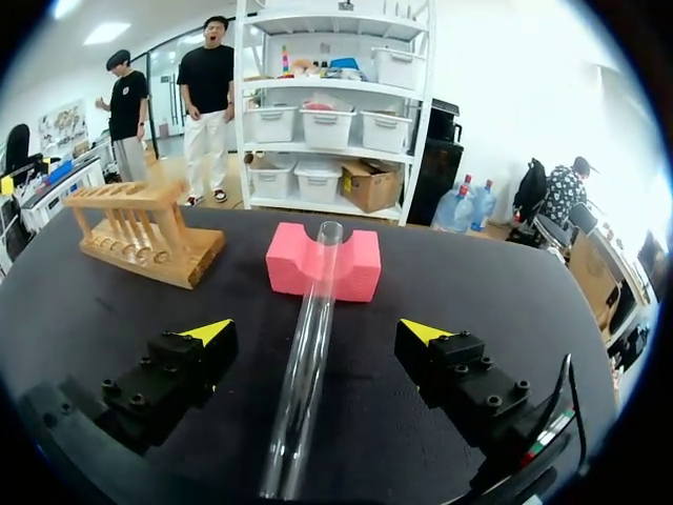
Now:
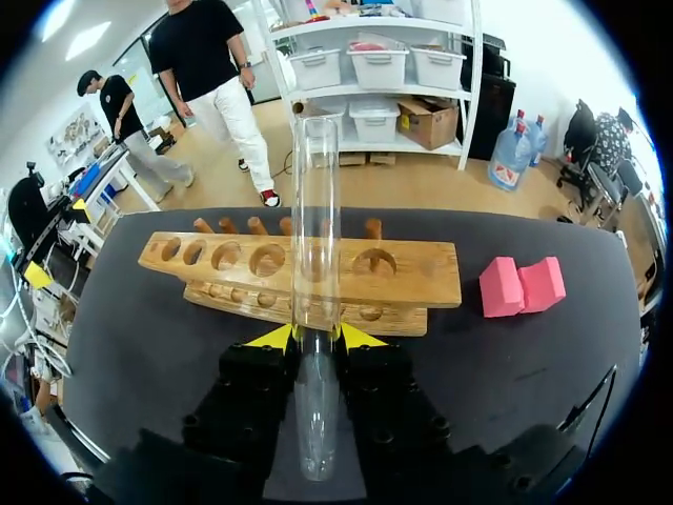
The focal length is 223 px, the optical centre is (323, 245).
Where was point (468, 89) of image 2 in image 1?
[411, 153]
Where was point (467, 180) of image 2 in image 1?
hidden
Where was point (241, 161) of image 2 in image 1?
[193, 202]
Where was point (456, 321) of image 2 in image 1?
[232, 286]
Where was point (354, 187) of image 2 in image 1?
hidden
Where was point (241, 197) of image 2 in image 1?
hidden
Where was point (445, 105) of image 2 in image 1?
[387, 169]
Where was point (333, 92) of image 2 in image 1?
[284, 148]
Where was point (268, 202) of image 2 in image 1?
hidden
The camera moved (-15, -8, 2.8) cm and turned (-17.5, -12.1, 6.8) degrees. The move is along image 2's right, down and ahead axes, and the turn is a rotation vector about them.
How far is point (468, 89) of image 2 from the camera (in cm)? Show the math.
Match in image 1: (411, 153)
Lens distortion: too large to triangulate
Depth by eye ~ 86.1 cm
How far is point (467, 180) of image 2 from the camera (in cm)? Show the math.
Match in image 1: hidden, so can't triangulate
Depth by eye ~ 122.7 cm
